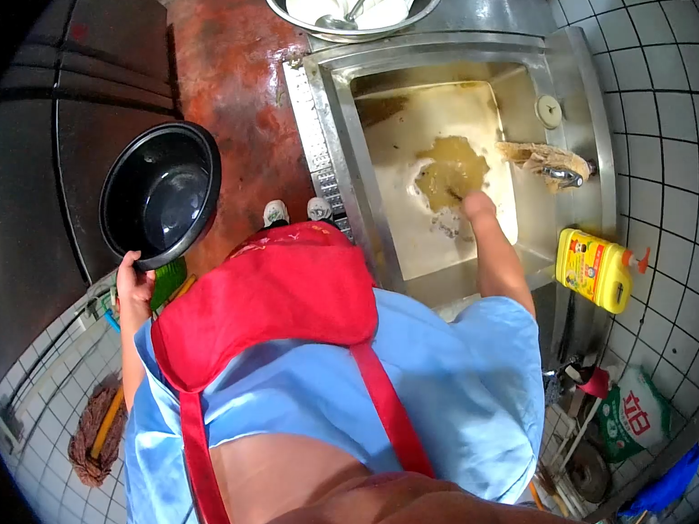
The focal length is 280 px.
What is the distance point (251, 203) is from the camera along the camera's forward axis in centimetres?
118.5

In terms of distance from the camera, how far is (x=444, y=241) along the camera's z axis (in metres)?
0.719

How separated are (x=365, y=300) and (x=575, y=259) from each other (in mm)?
538

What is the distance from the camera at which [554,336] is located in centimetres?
63.6

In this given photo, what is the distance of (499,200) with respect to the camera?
683 mm

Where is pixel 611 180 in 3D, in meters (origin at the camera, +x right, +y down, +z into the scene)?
(0.539, -0.178, 0.364)

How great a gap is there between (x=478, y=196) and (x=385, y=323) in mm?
402

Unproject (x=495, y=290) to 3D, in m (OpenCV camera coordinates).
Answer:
(0.220, 0.044, 0.376)

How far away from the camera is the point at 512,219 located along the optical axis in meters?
0.697

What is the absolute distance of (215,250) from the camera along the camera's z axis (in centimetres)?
123.2

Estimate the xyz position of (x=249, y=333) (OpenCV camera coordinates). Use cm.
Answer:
(-7.0, 4.8, 17.8)

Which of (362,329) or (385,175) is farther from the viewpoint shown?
(385,175)

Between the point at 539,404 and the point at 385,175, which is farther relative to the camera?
the point at 385,175

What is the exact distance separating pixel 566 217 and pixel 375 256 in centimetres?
48.2

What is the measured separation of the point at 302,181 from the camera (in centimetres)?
117.9

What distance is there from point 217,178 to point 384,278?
37.9 centimetres

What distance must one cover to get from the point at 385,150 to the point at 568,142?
45.0 cm

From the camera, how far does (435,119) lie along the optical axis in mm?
607

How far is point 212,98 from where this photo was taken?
976 mm

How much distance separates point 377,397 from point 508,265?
1.052 feet
